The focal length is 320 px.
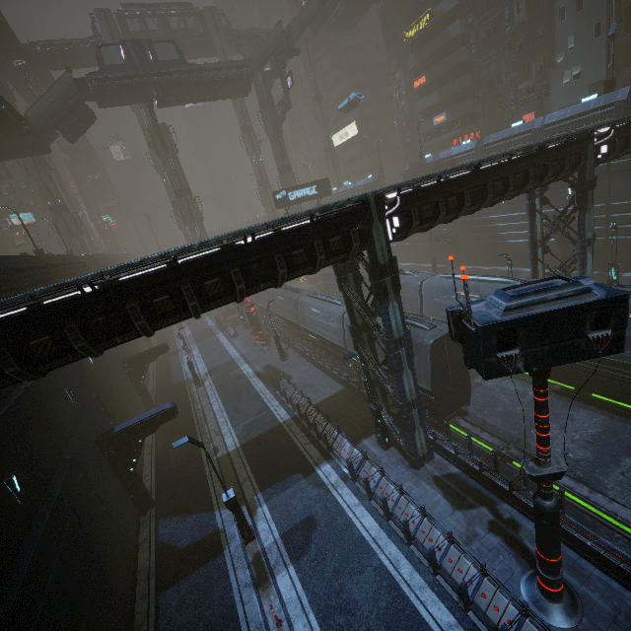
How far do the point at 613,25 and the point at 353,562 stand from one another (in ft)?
132

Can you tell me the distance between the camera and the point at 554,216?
1792cm

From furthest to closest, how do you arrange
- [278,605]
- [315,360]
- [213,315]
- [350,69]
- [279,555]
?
[350,69], [213,315], [315,360], [279,555], [278,605]

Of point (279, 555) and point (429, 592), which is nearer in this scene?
point (429, 592)

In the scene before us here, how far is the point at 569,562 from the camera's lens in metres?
9.80

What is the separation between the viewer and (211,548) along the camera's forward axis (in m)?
13.5

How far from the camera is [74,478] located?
11.7 metres

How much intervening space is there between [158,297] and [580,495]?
16.2 metres

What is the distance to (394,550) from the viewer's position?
11477 mm

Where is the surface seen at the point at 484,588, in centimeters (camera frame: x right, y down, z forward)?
(497, 802, 928)

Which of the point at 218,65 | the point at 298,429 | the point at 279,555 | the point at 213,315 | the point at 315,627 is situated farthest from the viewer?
the point at 213,315

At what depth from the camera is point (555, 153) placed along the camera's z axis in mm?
13828

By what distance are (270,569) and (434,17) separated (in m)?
60.0

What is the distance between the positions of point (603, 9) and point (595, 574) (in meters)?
47.4

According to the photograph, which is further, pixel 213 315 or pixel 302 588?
pixel 213 315

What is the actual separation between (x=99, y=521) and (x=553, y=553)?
15.1m

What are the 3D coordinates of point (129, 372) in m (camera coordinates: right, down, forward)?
(-15.10, 4.61, 25.64)

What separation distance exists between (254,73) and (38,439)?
4398 centimetres

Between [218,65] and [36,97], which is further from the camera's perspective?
[36,97]

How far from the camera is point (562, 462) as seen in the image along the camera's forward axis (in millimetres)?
7523

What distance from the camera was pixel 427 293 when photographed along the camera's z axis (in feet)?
79.2

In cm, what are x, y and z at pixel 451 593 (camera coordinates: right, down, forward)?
(424, 867, 986)

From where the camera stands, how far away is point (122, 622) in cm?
1120
